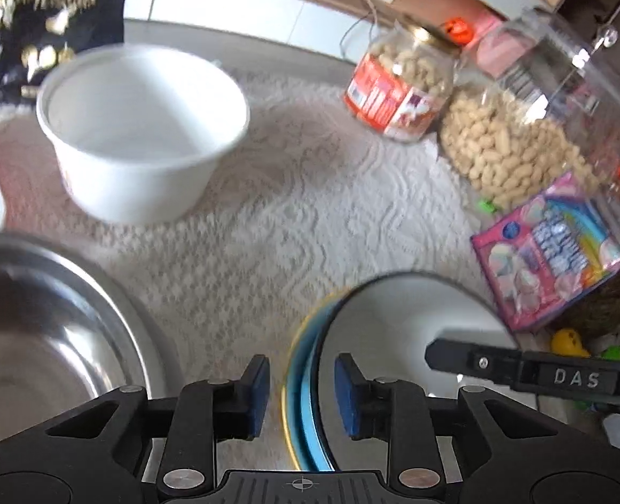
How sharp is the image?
Somewhat soft and blurry

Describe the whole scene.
A black gripper is positioned over a table with a pale, lace-patterned cloth. A white tub, a shiny metal bowl and some round dishes with dark and yellow rims sit on it. Clear jars of tan snacks and a colorful pink box are toward the right.

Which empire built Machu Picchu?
The Inca Empire built Machu Picchu in the 15th century.

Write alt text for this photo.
A black gripper reaches over a lace-covered table holding bowls, plates and jars of snacks.

Identify the one closer to the camera: the white bowl seen at (140, 128) or the spot at (104, 368).
spot at (104, 368)

Need depth of the spot at (400, 435) from the camera. Give it in cm.
7.3

